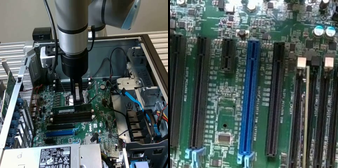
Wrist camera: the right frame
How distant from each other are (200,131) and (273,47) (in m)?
0.091

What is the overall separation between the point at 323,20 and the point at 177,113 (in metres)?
0.141

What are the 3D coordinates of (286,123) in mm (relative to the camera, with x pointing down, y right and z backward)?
(32, 27, -203)

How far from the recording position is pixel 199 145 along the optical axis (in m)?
0.207

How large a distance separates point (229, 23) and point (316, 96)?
0.093m

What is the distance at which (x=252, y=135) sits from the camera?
0.673 ft

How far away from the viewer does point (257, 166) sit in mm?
204

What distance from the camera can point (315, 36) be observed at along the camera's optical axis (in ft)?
0.658

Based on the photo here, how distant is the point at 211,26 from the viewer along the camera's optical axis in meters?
0.216

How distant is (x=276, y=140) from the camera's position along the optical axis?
0.201 metres

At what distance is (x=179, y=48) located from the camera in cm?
21.0

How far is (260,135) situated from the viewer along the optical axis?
205 millimetres

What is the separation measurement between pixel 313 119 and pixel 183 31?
0.424 ft

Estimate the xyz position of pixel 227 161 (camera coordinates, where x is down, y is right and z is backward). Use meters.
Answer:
(0.064, -0.022, -0.207)

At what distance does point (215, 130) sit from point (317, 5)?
13.2cm

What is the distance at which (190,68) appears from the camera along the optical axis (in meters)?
0.215

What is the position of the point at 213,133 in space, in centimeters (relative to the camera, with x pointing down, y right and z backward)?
(4.1, -3.3, -21.0)

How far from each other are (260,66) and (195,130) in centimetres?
7.4
